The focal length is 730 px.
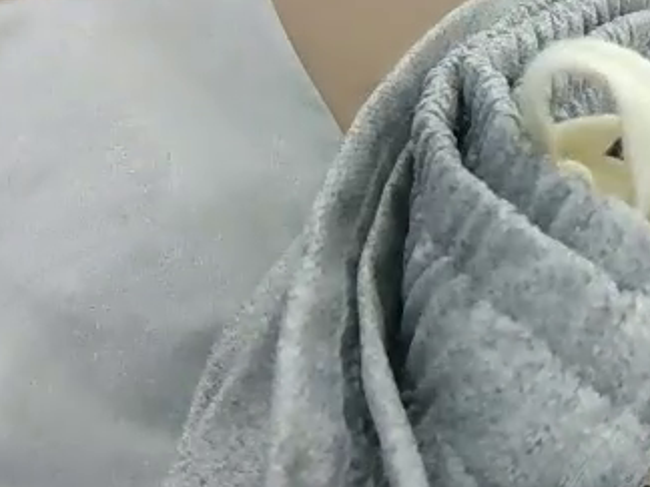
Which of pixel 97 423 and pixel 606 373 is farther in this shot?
pixel 97 423

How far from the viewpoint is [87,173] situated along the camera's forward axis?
0.319m

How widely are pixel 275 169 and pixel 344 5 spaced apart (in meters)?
0.156

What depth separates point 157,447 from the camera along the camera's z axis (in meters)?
0.286

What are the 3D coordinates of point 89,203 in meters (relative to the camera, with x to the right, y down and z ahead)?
(-0.106, -0.016, 0.313)

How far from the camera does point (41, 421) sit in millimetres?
265

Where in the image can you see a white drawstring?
[608, 127]

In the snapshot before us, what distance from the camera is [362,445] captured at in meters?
0.095

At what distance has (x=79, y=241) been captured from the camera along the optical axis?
304 mm

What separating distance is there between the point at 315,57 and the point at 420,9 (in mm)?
129

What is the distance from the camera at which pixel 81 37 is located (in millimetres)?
344

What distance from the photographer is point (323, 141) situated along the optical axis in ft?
1.331

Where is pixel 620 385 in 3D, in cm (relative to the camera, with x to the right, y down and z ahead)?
(3.7, 1.9, 8.6)

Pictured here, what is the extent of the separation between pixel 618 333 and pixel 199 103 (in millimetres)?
313

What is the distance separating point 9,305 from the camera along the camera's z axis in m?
0.276

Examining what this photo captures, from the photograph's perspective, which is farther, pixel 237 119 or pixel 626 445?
pixel 237 119

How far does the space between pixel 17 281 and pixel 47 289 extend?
0.52 inches

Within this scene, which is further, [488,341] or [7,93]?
[7,93]
